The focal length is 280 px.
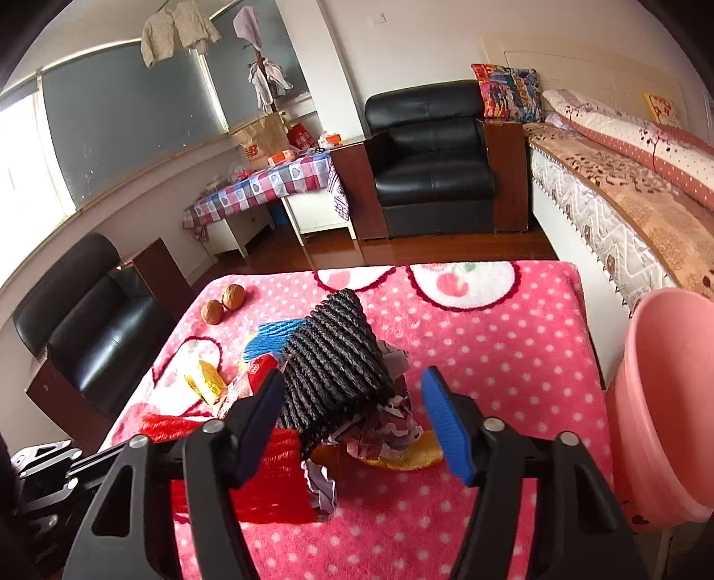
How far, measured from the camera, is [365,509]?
0.140 meters

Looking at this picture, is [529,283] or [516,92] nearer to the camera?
[529,283]

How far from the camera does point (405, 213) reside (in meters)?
1.275

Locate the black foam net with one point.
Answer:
(335, 370)

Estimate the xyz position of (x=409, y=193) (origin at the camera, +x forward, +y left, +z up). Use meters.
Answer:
(1.187, -0.251, 0.504)

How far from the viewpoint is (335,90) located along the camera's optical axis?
1451 mm

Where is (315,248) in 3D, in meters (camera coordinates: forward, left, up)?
(1.638, 0.239, 0.328)

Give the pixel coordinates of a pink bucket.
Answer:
(665, 402)

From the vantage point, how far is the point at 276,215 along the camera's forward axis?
211.2 centimetres

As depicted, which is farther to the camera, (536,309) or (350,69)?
(350,69)

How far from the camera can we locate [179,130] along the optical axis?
1525mm

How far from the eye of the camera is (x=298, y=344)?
17.1 cm

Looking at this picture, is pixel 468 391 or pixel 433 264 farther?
pixel 433 264

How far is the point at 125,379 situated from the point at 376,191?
54.89 inches

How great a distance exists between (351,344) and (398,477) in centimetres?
9.7

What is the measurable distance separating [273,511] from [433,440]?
0.104 metres

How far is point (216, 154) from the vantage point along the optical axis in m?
1.903

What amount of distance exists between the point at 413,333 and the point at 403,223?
1172 millimetres

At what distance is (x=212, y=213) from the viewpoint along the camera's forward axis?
1.644 meters
